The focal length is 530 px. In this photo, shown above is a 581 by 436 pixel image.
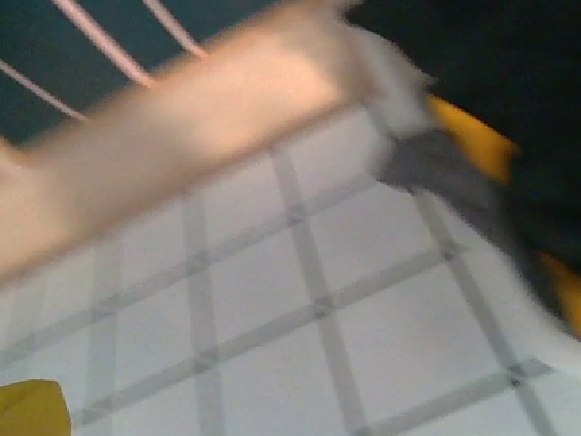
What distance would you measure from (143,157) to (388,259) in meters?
0.278

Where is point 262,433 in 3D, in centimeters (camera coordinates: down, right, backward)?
(14.2, -1.8, -35.3)

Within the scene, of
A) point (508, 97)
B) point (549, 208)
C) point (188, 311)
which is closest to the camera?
point (549, 208)

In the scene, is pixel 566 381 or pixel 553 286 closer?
pixel 553 286

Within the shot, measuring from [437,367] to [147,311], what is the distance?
26.0 centimetres

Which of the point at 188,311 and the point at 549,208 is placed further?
the point at 188,311

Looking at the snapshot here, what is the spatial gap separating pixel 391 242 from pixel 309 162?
0.133m

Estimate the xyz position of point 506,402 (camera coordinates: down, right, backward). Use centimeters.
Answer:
(10.5, 12.3, -29.7)

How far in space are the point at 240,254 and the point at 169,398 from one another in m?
0.129

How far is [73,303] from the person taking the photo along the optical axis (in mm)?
524

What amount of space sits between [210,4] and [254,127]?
5.02 inches

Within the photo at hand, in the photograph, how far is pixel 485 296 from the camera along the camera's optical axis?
1.116 feet

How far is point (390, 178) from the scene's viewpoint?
271 mm

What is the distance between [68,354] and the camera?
0.484 meters

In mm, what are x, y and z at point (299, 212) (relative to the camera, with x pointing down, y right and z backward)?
(-5, 9, -463)

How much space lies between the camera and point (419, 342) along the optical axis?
34.2 centimetres

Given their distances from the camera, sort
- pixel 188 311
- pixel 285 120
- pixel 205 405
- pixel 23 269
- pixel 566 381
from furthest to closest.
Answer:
pixel 23 269 → pixel 285 120 → pixel 188 311 → pixel 205 405 → pixel 566 381

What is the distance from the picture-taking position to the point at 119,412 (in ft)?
1.373

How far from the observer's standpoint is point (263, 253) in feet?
1.484

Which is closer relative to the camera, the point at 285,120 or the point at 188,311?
the point at 188,311

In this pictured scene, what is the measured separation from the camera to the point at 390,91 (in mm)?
345

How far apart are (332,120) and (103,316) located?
282 millimetres

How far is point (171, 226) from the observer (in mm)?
529
